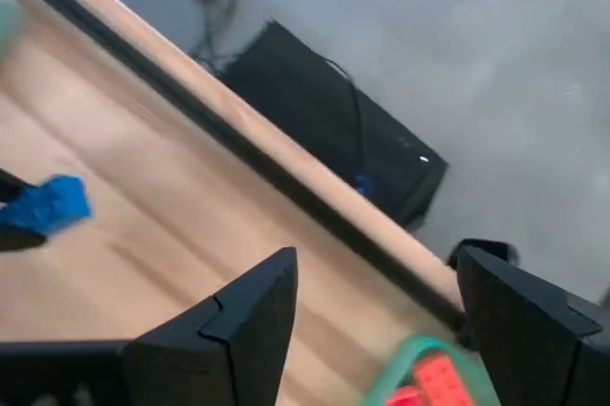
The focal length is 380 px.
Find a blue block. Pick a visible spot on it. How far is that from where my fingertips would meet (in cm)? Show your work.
Where the fingertips would meet: at (383, 261), depth ≈ 10.9 cm
Blue block: at (49, 207), depth ≈ 27.0 cm
Ahead = object depth − fingertip depth = 27.0 − 10.9 = 16.1 cm
Right of the fingertips ≈ -22.4 cm
Down from the fingertips ≈ -1.1 cm
Total distance = √(ahead² + right² + down²) = √(16.1² + (-22.4)² + (-1.1)²) = 27.6 cm
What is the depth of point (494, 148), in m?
1.244
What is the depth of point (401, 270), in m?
0.354
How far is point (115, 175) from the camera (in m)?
0.358
